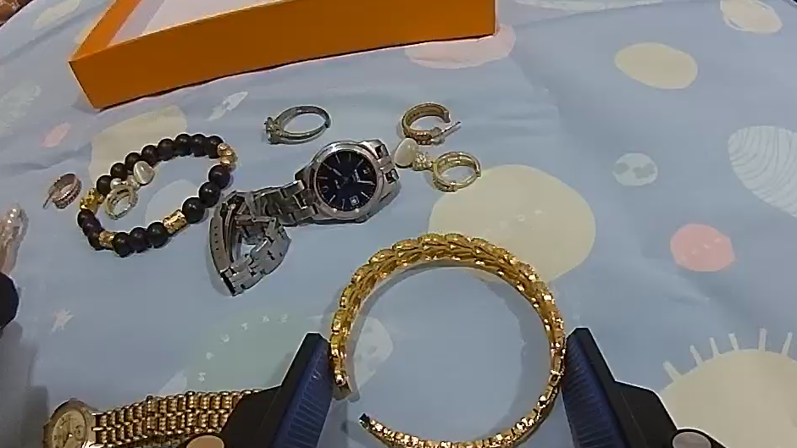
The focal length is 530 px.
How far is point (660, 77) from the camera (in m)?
0.197
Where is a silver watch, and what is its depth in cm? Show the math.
Position in the image: (349, 179)
Endpoints: (212, 257), (390, 153)
Span in pixels = √((390 − 212)² + (257 − 153)²) = 206 px
Physical span ≈ 6.4 cm
Depth = focal length × physical span / span in pixels = 530 × 6.4 / 206 = 16.5 cm
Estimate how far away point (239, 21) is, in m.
0.203
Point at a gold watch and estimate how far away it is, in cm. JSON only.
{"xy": [80, 436], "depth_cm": 11.3}
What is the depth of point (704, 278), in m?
0.137
